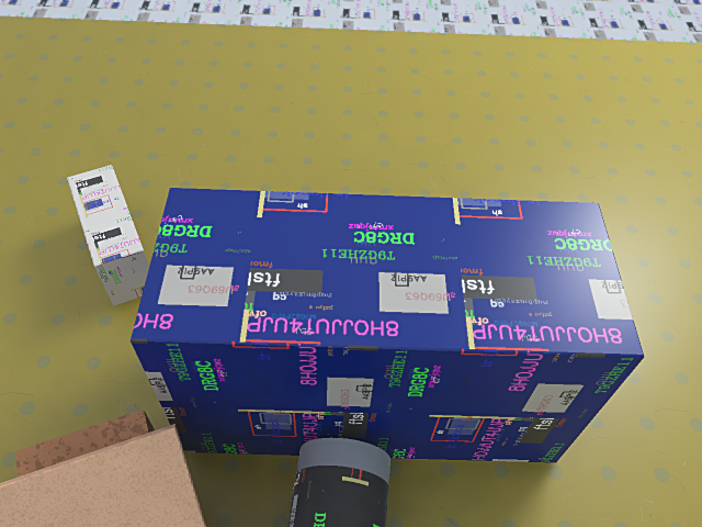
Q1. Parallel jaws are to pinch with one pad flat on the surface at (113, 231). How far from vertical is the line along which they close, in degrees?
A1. 0

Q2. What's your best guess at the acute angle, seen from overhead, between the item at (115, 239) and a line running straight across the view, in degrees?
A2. 64

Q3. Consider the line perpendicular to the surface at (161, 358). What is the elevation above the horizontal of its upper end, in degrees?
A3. 0

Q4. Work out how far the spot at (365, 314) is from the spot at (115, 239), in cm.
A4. 21.2

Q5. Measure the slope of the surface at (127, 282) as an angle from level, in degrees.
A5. 90

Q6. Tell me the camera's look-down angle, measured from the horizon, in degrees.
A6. 53

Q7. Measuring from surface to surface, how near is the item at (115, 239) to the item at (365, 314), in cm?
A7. 4.6

